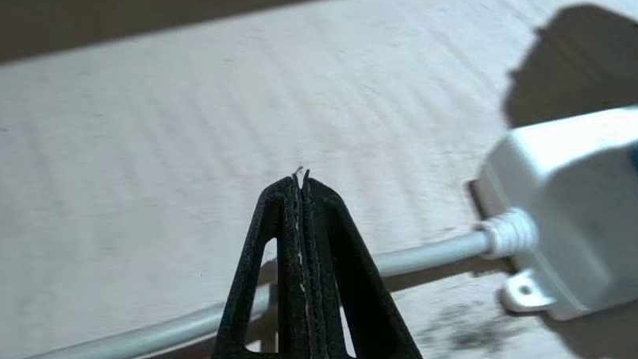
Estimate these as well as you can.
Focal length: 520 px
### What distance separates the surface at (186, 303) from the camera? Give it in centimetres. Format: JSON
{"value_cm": 16.3}

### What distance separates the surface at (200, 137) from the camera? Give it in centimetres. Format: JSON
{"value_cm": 19.9}

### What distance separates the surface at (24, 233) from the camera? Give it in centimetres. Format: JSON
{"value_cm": 17.2}

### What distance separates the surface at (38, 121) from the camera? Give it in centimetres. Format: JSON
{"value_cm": 19.4}

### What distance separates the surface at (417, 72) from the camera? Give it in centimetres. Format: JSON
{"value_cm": 22.8}

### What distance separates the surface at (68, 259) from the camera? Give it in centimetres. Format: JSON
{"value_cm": 16.9}

